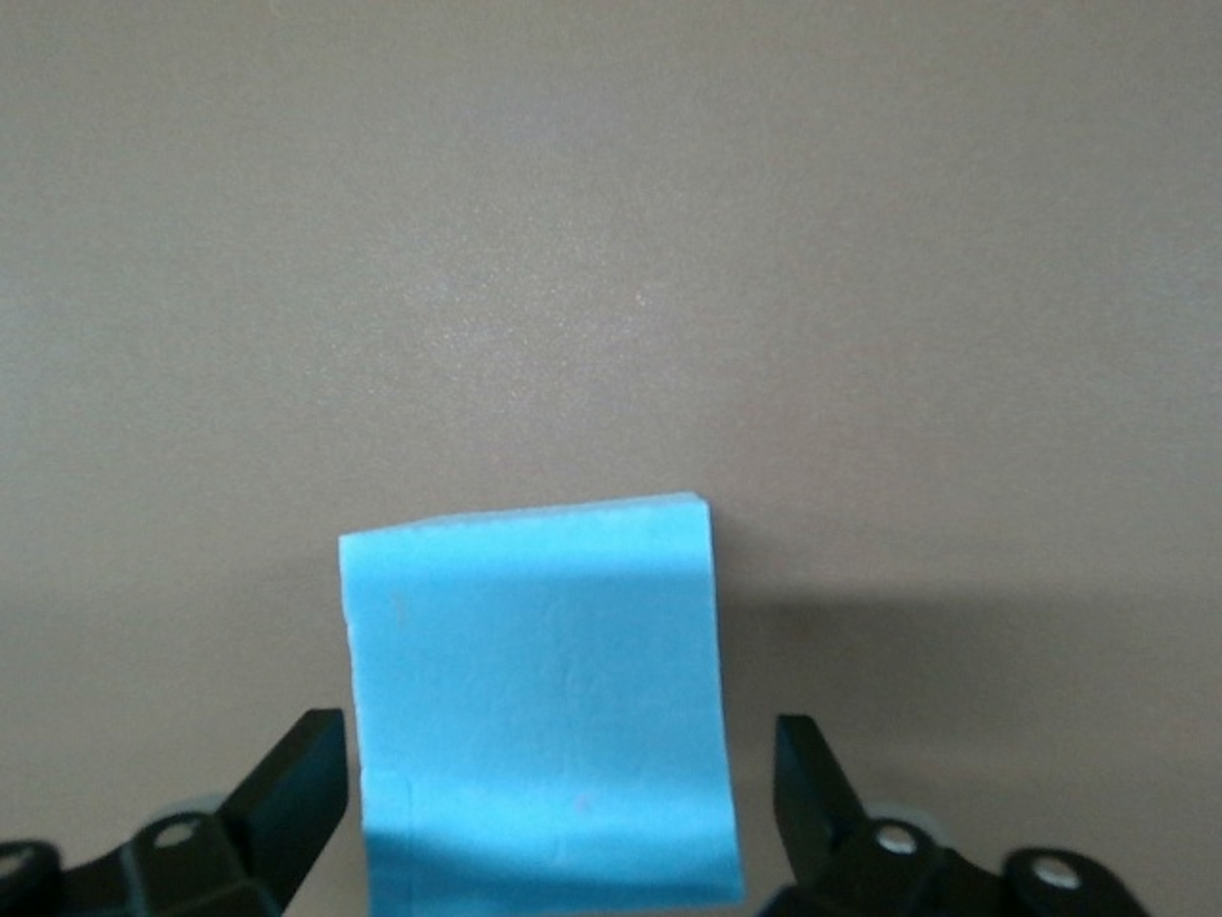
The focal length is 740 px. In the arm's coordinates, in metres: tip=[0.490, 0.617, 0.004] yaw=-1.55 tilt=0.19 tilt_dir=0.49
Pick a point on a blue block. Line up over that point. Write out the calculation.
Blue block: at (545, 709)
Spot straight below the gripper: (567, 730)
Offset right in the image ≈ 0.004 m
Offset up in the image ≈ 0.019 m
Image right, in the arm's axes = (cos(yaw), sin(yaw)) = (cos(-1.55), sin(-1.55)) = (0.021, -1.000)
Image up, in the arm's axes = (-sin(yaw), cos(yaw)) = (1.000, 0.021)
Move = offset right × image right + offset up × image up = 0.004 × (0.021, -1.000) + 0.019 × (1.000, 0.021) = (0.019, -0.004) m
Goal = tip + move = (0.490, 0.617) + (0.019, -0.004) = (0.509, 0.613) m
Distance to move = √(0.019² + (-0.004)²) = 0.019 m
Lined up before the move (within 0.02 m)? 0.019 < 0.02, so yes
